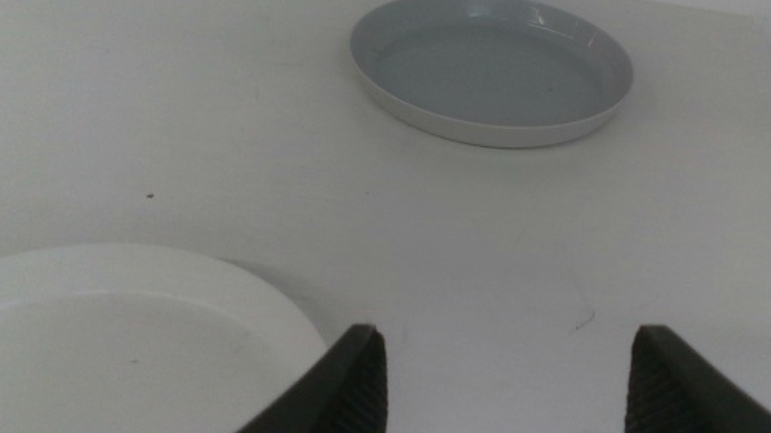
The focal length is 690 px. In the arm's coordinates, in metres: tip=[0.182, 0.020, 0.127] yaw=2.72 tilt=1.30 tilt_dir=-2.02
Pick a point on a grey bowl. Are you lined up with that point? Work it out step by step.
Grey bowl: pixel (492, 63)
Spot straight below the gripper: below the image
Offset right in the image: about 0.015 m
Offset up in the image: about 0.367 m
Image right, in the arm's axes = (cos(yaw), sin(yaw)) = (cos(2.72), sin(2.72)) = (-0.912, 0.409)
Image up, in the arm's axes = (-sin(yaw), cos(yaw)) = (-0.409, -0.912)
Move = offset right * image right + offset up * image up = 0.015 * (-0.912, 0.409) + 0.367 * (-0.409, -0.912) = (-0.164, -0.329) m
Goal = tip + move = (0.182, 0.020) + (-0.164, -0.329) = (0.018, -0.309) m
Length of the move = sqrt((-0.164)^2 + (-0.329)^2) = 0.368 m
Lined up (within 0.02 m)? 0.368 >= 0.02, so no
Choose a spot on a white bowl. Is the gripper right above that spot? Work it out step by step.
White bowl: pixel (125, 332)
Spot straight below the gripper: below the image
Offset right in the image: about -0.132 m
Offset up in the image: about 0.108 m
Image right, in the arm's axes = (cos(yaw), sin(yaw)) = (cos(2.72), sin(2.72)) = (-0.912, 0.409)
Image up, in the arm's axes = (-sin(yaw), cos(yaw)) = (-0.409, -0.912)
Move = offset right * image right + offset up * image up = -0.132 * (-0.912, 0.409) + 0.108 * (-0.409, -0.912) = (0.076, -0.152) m
Goal = tip + move = (0.182, 0.020) + (0.076, -0.152) = (0.258, -0.132) m
Length of the move = sqrt(0.076^2 + (-0.152)^2) = 0.170 m
Lined up (within 0.02 m)? 0.170 >= 0.02, so no
